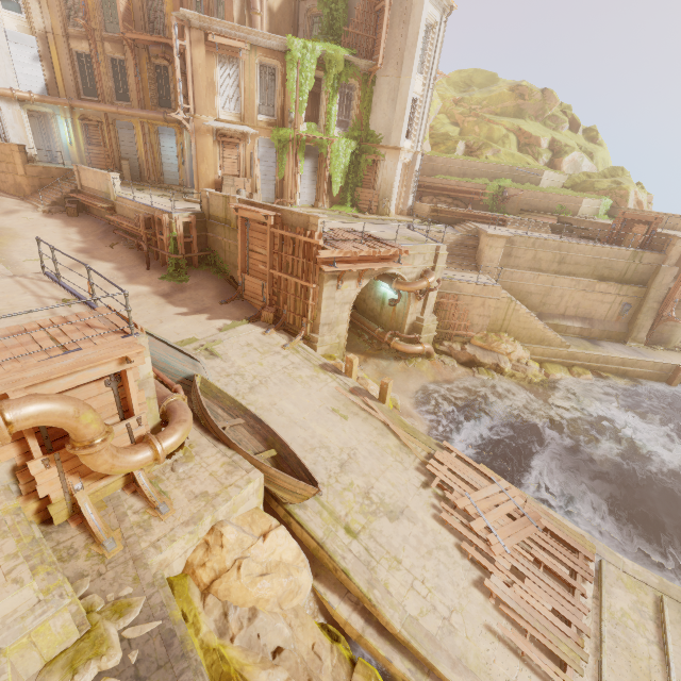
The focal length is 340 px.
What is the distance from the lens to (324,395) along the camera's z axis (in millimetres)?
13320

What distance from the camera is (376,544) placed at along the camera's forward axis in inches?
358

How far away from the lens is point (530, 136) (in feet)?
106

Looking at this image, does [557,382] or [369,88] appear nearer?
[557,382]

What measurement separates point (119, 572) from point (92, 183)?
23523mm

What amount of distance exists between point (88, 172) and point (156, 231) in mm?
8566

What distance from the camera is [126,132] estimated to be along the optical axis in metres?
25.6

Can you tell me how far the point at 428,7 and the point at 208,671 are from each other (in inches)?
1212

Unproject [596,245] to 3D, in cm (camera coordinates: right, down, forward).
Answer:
(1570, -584, 2089)

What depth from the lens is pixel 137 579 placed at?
611cm

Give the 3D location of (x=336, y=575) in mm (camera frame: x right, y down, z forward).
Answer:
(-95, 5959, 8648)

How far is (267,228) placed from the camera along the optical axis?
49.3 feet

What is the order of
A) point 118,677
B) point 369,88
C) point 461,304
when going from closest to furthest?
point 118,677
point 461,304
point 369,88

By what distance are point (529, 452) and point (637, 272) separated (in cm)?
1524

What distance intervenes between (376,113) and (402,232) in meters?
9.47

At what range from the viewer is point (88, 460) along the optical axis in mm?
6184

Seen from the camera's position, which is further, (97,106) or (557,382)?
(97,106)

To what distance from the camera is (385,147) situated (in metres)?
23.4

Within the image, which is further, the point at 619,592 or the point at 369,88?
the point at 369,88

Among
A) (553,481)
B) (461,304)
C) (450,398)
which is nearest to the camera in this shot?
(553,481)

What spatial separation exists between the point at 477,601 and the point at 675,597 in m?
6.28

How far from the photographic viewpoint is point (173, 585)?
6.83 m

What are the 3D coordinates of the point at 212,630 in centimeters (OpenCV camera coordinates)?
(-248, 561, 659)
